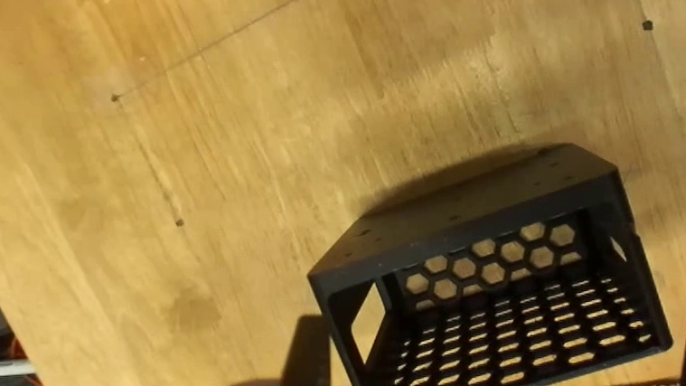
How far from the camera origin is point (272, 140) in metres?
0.42

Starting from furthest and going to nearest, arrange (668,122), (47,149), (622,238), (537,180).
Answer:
(47,149)
(668,122)
(537,180)
(622,238)

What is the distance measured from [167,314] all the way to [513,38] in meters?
0.28

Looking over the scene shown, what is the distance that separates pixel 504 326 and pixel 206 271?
200 millimetres

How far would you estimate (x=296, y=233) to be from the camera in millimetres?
423

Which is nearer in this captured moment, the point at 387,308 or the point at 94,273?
the point at 387,308

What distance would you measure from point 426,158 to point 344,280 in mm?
146

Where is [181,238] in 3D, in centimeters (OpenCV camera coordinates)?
(-10.5, 3.0, 43.8)

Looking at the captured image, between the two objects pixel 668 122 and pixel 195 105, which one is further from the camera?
pixel 195 105

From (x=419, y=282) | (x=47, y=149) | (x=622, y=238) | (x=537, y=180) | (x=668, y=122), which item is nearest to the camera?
(x=622, y=238)

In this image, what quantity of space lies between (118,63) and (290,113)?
4.43 inches

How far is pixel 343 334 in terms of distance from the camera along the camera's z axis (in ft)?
0.94

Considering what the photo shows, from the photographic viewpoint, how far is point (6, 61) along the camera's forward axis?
44.3 centimetres

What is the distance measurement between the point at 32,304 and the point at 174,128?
16.4cm

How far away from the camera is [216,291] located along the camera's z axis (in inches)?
17.30

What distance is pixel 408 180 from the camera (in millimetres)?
402

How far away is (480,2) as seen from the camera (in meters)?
0.38

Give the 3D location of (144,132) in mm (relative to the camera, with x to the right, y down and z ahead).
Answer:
(-125, -38, 432)

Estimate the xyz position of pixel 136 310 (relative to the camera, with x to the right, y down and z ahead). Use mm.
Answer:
(-139, 80, 453)

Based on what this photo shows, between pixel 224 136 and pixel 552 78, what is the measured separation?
20.0 centimetres

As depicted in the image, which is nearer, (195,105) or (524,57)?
(524,57)

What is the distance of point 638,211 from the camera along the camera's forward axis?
14.87 inches

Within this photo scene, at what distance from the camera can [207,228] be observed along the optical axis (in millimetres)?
434
